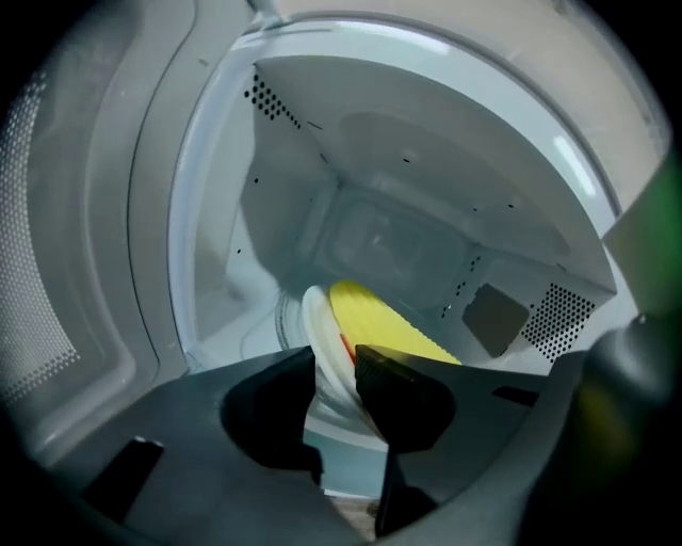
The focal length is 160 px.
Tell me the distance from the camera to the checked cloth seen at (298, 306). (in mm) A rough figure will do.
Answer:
This photo doesn't show any checked cloth.
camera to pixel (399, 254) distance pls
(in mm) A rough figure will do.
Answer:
It's 271 millimetres away.
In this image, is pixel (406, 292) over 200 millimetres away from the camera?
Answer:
Yes.
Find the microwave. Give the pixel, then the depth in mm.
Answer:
(374, 229), 268 millimetres
